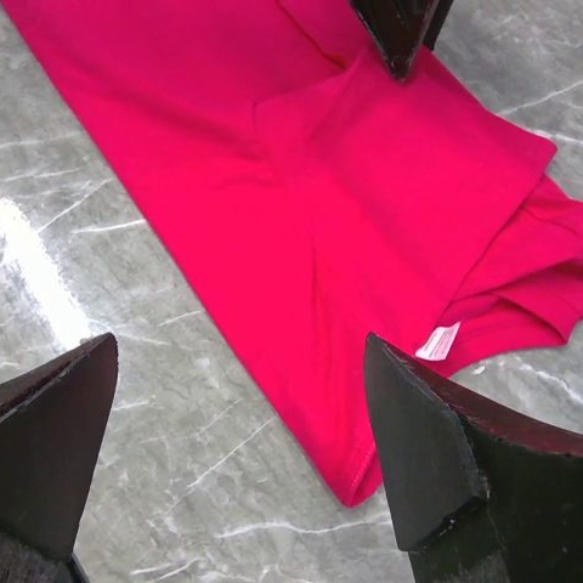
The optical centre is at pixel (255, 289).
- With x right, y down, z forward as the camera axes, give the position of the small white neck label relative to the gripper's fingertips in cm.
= 12.2, 2.2, 15.8
